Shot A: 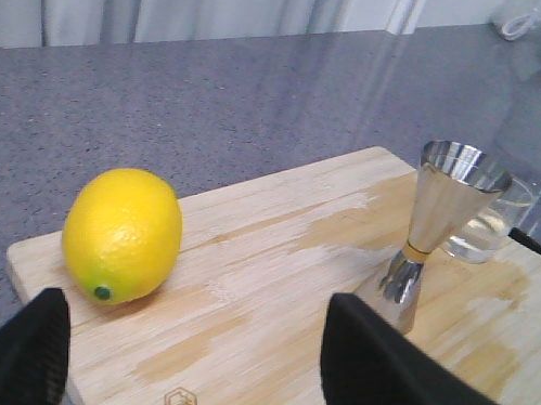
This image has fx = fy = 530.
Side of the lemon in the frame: left.
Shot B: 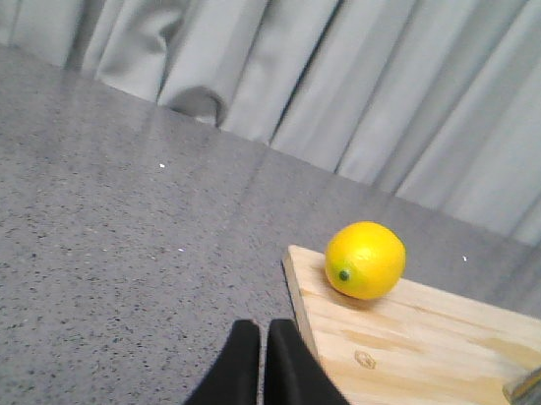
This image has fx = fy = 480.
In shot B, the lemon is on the right.
